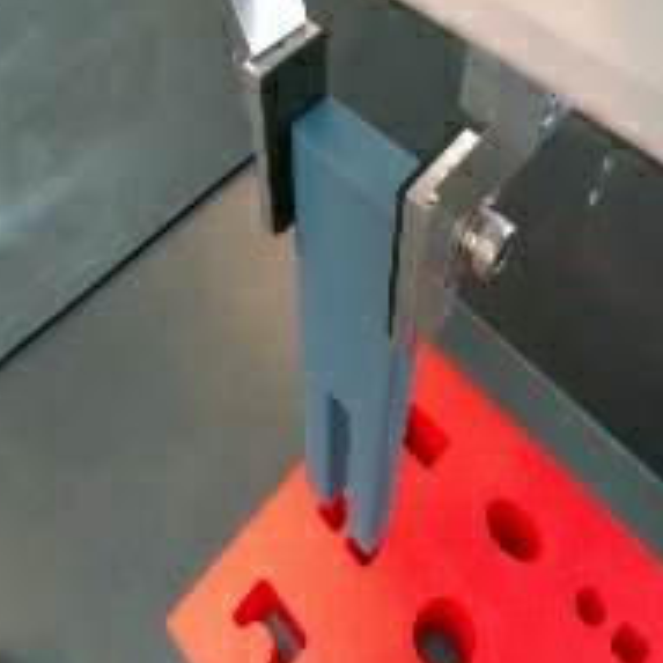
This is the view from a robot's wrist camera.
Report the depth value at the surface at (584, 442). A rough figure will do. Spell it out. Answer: Sixteen inches
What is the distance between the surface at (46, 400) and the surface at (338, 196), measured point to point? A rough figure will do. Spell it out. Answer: Sixteen inches
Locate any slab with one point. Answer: (348, 321)
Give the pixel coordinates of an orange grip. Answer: No orange grip visible
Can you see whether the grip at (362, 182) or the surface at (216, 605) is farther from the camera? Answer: The surface at (216, 605)
